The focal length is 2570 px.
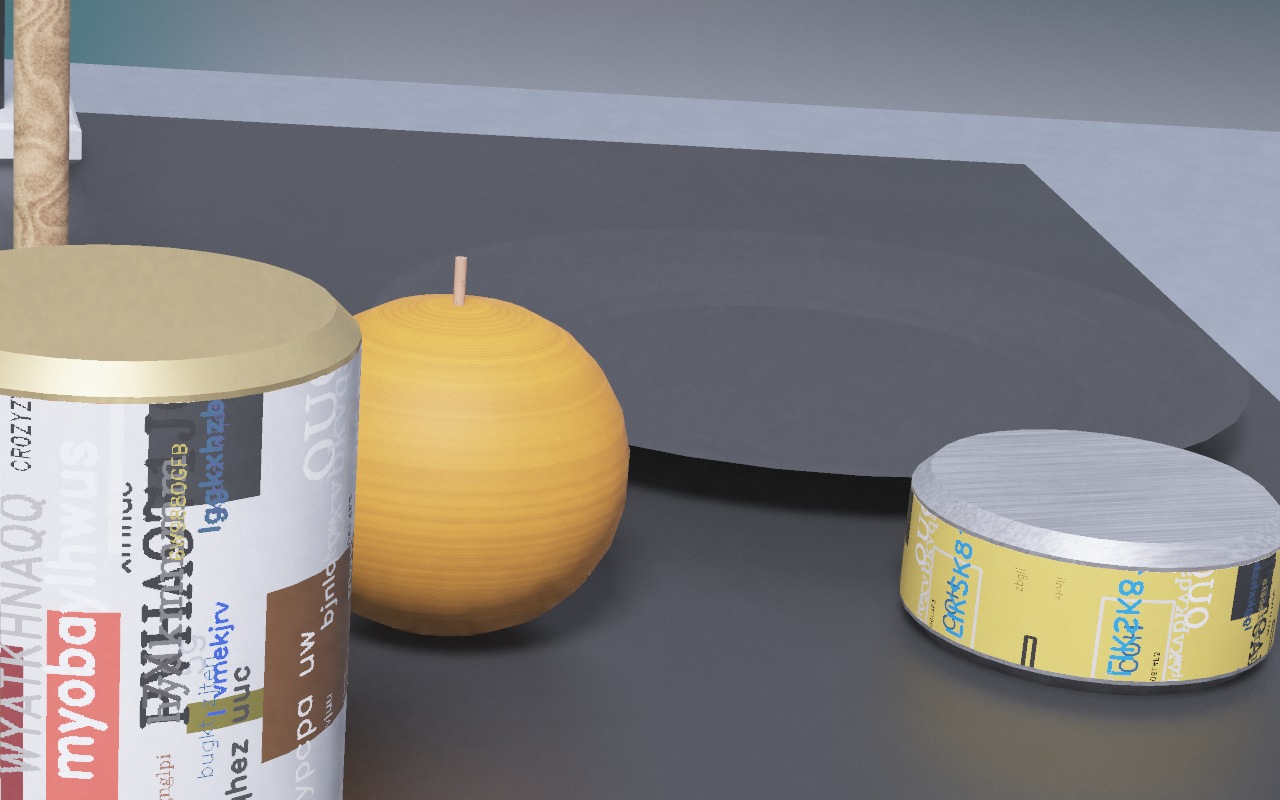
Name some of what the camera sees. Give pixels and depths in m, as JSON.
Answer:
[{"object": "plate", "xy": [847, 345], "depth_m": 0.790}]

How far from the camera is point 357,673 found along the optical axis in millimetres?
535

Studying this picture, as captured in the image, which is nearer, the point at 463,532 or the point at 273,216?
the point at 463,532

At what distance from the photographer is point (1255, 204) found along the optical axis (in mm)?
4472

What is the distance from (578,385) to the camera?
21.15 inches

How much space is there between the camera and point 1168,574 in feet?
1.779

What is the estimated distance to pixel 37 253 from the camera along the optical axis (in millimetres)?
412

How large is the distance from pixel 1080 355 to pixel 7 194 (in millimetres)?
387

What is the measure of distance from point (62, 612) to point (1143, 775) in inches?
9.48

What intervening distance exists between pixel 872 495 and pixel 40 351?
13.43 inches

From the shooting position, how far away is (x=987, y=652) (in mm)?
557

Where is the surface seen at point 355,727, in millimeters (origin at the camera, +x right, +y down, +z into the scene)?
(-56, 65, 510)

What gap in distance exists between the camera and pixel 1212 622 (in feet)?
1.804

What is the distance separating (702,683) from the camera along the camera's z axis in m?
0.543

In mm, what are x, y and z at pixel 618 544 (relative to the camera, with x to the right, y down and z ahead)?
(-5, 35, 620)

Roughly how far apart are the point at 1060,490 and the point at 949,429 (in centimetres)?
14.3

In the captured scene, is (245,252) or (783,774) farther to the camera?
(245,252)

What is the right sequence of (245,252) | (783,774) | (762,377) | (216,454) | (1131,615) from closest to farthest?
(216,454) < (783,774) < (1131,615) < (762,377) < (245,252)
